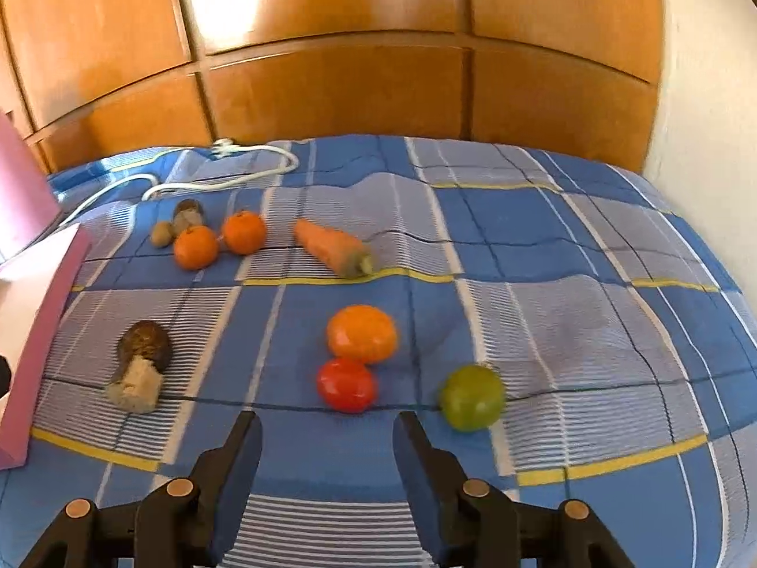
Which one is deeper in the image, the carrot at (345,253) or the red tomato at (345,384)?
the carrot

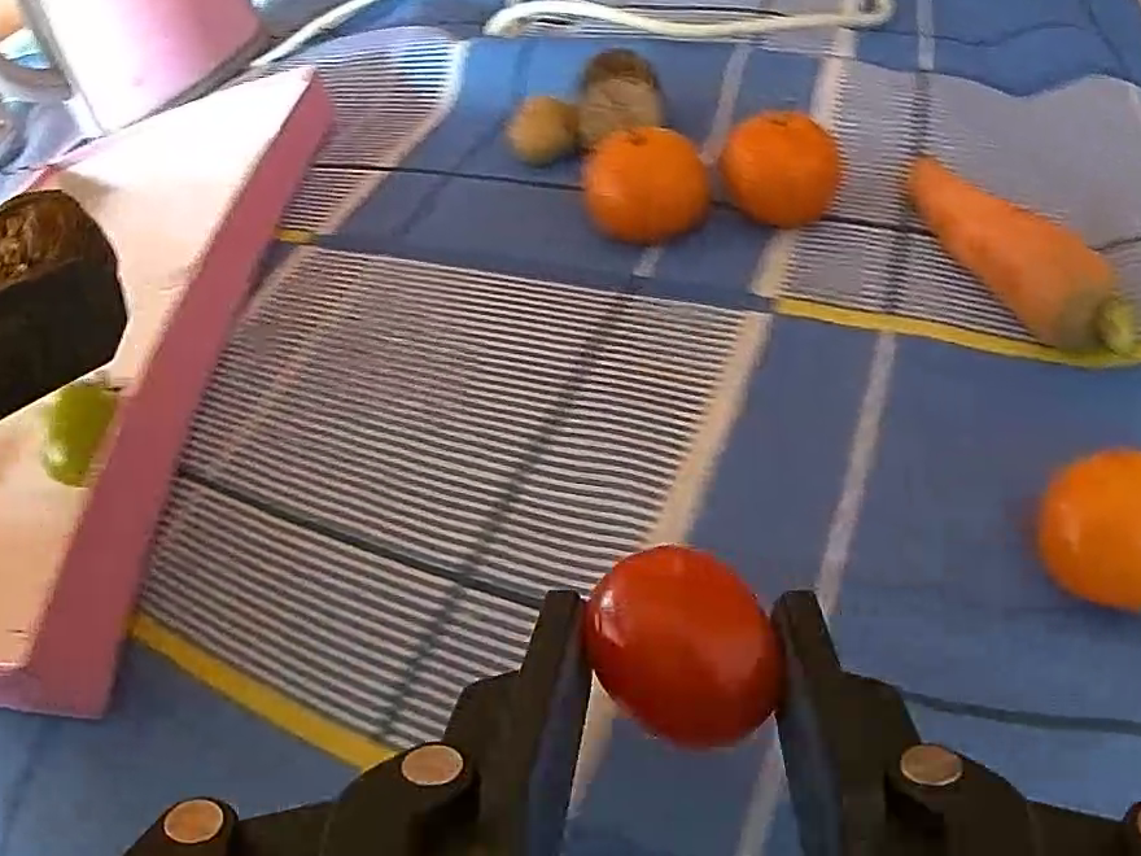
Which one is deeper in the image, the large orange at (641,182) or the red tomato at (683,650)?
the large orange

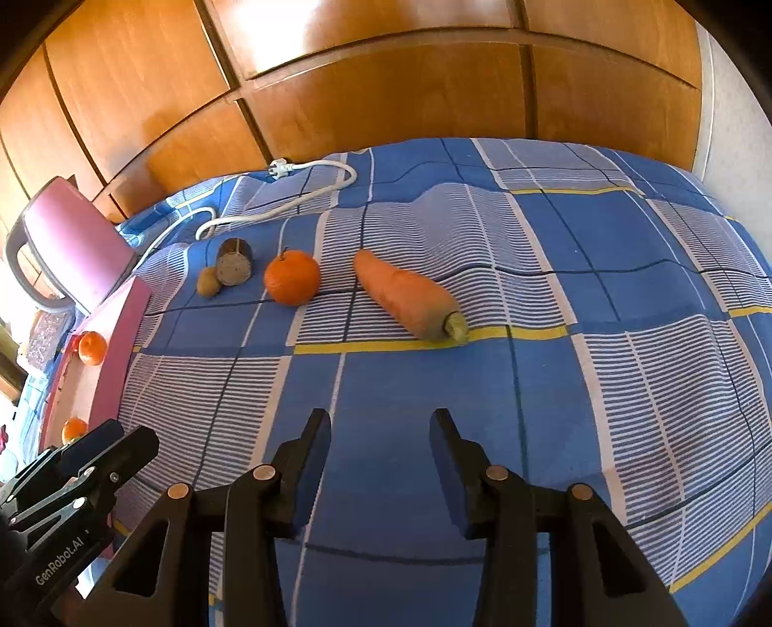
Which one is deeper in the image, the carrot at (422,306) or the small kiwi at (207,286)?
the small kiwi

